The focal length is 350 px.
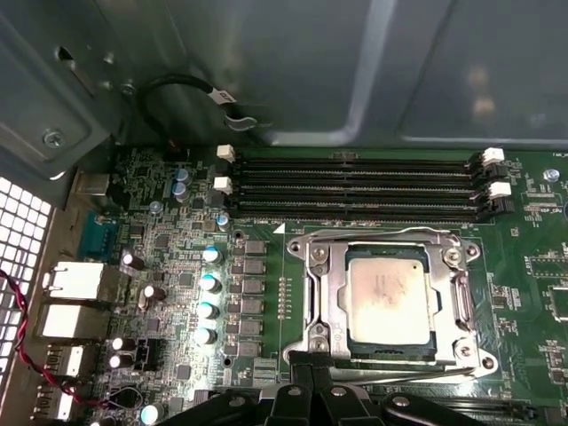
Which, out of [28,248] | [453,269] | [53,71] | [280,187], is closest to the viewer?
[53,71]

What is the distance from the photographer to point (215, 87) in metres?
0.17

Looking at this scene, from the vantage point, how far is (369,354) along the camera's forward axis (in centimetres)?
16.9

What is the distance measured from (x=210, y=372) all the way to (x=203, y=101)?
0.14m

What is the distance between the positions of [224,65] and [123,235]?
11.0 centimetres

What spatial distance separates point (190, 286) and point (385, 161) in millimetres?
130

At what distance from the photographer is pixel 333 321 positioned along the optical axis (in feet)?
0.56

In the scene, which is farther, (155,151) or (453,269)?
(155,151)

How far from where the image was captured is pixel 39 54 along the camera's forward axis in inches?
4.78

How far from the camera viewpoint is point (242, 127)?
0.20 metres

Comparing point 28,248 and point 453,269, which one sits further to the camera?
point 453,269

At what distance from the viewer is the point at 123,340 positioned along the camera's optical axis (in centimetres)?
16.9

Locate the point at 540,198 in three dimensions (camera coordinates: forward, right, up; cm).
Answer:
(19.6, 14.6, 1.1)

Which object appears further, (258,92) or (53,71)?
(258,92)

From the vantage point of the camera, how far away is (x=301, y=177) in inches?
8.03

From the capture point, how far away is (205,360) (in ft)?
0.57

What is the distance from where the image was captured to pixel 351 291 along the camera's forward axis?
176 mm

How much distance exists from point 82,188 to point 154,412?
0.380ft

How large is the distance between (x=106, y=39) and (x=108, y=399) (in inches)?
6.11

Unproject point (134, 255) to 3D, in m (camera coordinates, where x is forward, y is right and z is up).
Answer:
(0.195, -0.082, -0.021)

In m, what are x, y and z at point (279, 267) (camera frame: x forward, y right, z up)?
(0.189, -0.002, -0.026)

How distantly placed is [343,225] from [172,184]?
103 millimetres

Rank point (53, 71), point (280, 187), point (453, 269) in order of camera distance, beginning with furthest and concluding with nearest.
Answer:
point (280, 187) → point (453, 269) → point (53, 71)
